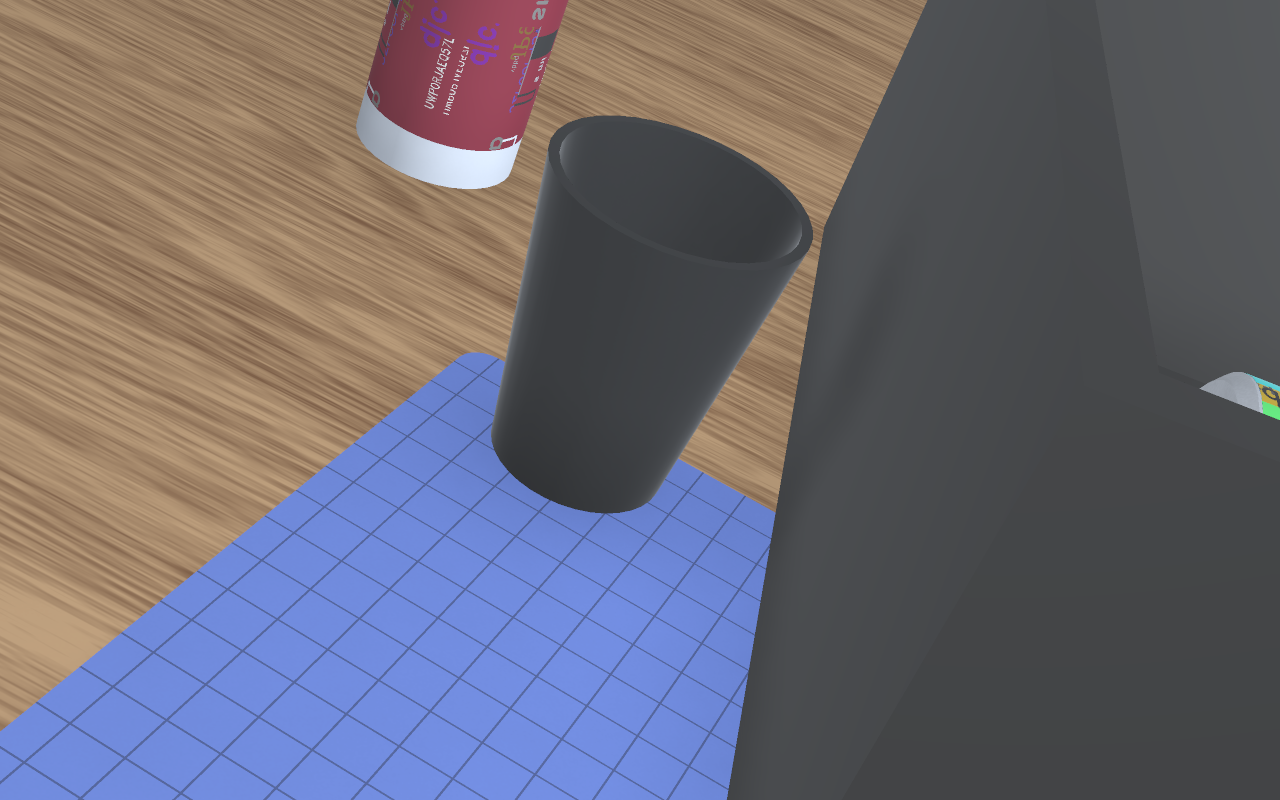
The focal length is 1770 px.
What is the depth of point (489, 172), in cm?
59.7
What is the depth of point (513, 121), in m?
0.589
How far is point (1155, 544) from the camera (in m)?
0.262
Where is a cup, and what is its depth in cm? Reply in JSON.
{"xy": [635, 304], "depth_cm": 42.8}
